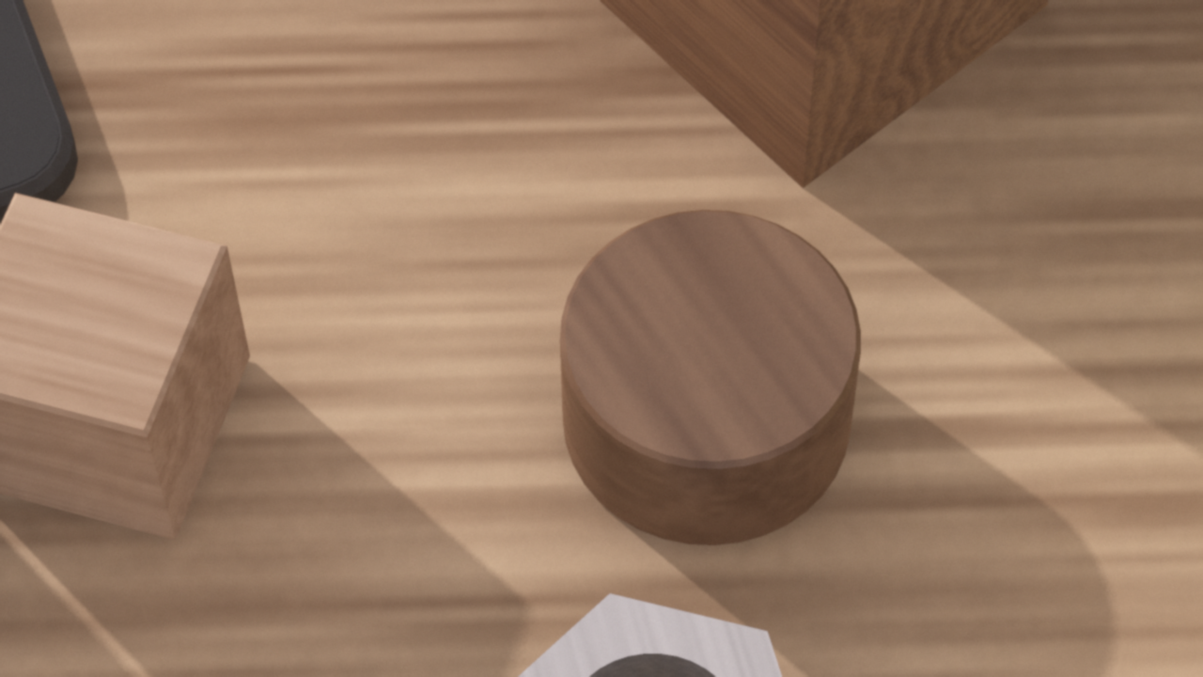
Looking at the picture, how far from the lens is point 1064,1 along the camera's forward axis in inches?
19.54

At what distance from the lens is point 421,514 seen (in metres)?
0.449

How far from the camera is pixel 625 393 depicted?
1.413ft

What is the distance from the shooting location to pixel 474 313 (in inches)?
18.38

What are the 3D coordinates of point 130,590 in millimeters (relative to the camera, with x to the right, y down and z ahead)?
(-68, 37, 443)

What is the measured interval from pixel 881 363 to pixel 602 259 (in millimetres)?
49

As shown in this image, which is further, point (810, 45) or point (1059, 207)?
point (1059, 207)

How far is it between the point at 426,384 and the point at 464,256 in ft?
0.076

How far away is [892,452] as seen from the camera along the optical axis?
45.4 centimetres

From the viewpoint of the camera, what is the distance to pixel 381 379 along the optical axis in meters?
0.461

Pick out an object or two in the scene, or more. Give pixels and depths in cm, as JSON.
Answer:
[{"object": "cylinder", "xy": [709, 376], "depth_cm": 43.2}]

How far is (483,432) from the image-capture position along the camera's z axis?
45.6 centimetres

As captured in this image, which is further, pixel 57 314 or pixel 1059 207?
pixel 1059 207

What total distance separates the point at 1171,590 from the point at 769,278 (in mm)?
74

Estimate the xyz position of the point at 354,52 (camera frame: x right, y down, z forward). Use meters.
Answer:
(-0.040, -0.046, 0.492)

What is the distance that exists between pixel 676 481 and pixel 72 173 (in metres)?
0.114

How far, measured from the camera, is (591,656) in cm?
41.5

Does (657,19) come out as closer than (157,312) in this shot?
No
